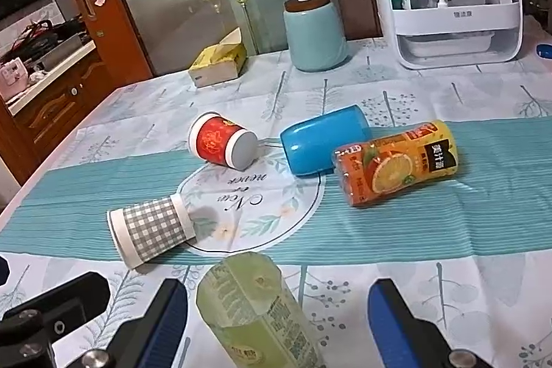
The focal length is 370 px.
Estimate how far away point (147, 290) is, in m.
0.376
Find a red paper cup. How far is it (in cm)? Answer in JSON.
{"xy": [220, 141], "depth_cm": 47.5}
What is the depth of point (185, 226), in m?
0.392
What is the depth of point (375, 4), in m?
0.764
